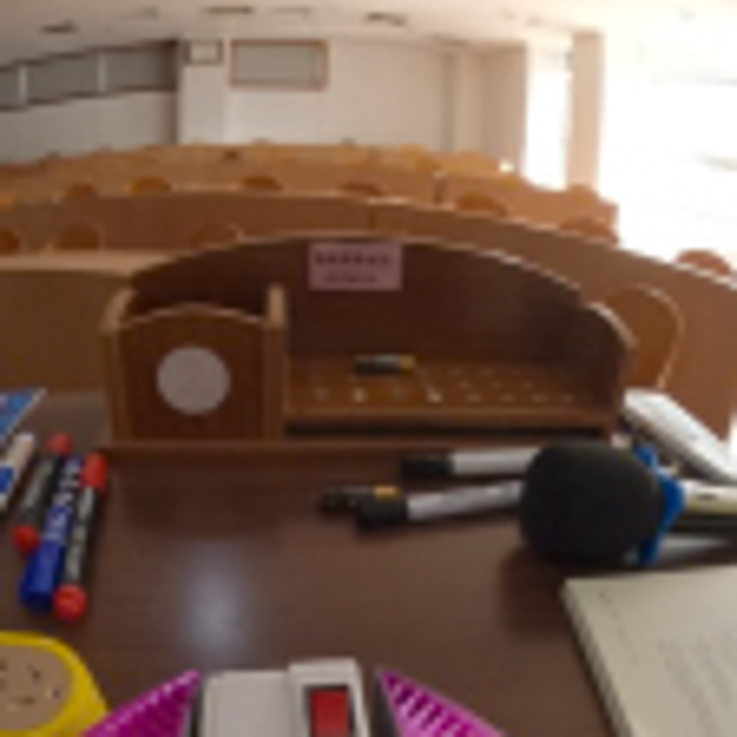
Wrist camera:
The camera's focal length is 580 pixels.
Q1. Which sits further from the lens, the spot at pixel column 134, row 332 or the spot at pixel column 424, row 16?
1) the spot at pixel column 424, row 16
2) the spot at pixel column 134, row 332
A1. 1) the spot at pixel column 424, row 16

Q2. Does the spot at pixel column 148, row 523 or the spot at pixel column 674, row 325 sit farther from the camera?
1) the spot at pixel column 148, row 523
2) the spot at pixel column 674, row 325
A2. 2) the spot at pixel column 674, row 325

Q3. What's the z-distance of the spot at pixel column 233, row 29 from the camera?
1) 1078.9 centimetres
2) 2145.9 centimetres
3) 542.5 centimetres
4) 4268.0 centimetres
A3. 3) 542.5 centimetres

